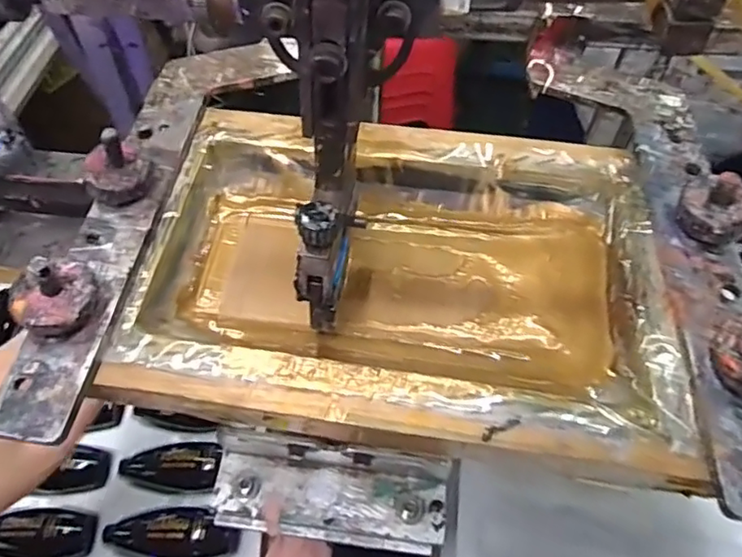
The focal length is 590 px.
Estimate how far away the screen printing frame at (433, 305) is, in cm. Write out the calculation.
Edge pixels: (92, 379), (711, 475)
Physical size ~ 29.1 cm
Size in the image = sqrt((711 - 92)**2 + (475 - 379)**2) = 626 px
Distance = focal length * physical size / size in the image = 590 * 29.1 / 626 = 27.4 cm
